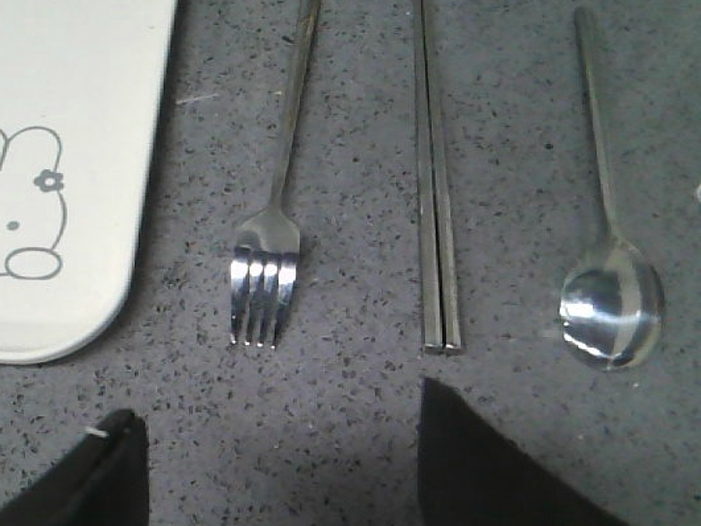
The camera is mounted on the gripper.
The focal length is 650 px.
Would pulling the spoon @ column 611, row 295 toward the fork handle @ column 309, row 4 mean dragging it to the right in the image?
No

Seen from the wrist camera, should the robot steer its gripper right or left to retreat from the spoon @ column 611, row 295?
Left

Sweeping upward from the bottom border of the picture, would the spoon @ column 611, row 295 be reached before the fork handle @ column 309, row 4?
Yes

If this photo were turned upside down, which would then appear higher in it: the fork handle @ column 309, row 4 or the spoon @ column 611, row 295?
The spoon

